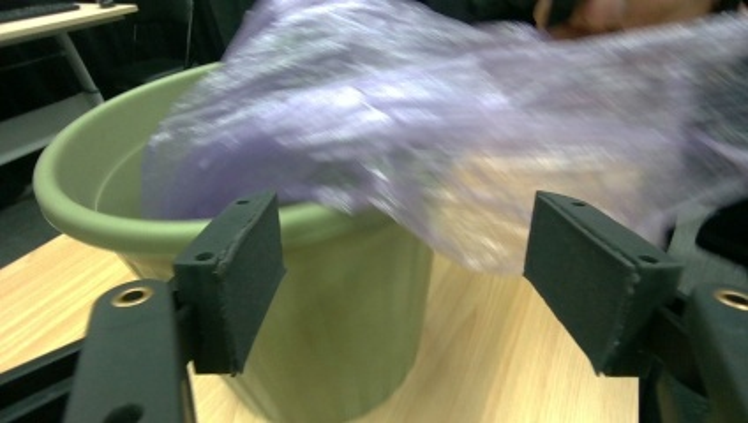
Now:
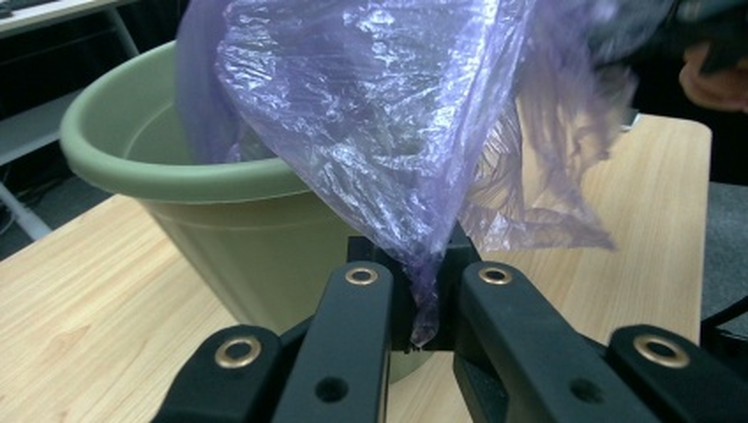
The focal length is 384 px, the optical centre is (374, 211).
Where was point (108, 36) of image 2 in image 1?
[57, 61]
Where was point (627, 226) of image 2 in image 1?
hidden
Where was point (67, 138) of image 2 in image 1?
[45, 189]
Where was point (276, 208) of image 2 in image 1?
hidden
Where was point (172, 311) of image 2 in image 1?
hidden
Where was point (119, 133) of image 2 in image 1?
[90, 177]
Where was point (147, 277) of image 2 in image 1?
hidden
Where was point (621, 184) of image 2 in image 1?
hidden
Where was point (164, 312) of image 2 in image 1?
hidden
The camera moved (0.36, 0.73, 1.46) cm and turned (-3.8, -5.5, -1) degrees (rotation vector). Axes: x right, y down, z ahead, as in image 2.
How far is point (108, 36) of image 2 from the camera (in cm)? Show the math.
Same point in image 1: (57, 61)
Lens distortion: small
Without the rotation = (57, 61) rotated by (3.8, 5.5, 1) degrees = (110, 38)
Disparity in x = 110 - 108 = 2 px, too small to triangulate
Depth by eye ≈ 179.6 cm
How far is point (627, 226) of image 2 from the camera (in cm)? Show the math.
Same point in image 1: hidden, so can't triangulate
Depth by eye ≈ 34.3 cm
